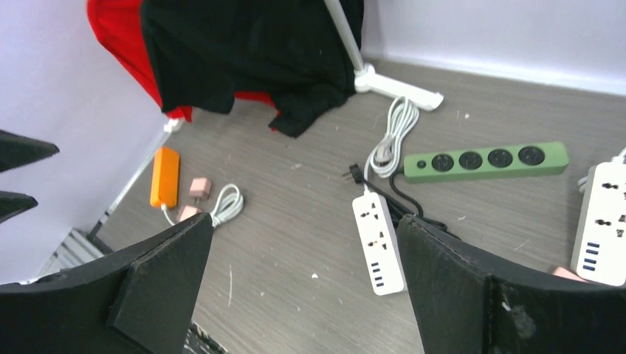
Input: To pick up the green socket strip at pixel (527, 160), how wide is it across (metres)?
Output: 0.052
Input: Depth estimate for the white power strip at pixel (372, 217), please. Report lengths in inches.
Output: 20.4
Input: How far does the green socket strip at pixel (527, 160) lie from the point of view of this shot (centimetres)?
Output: 51.2
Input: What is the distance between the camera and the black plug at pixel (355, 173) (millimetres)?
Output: 606
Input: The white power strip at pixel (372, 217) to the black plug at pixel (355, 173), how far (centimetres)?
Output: 11.5
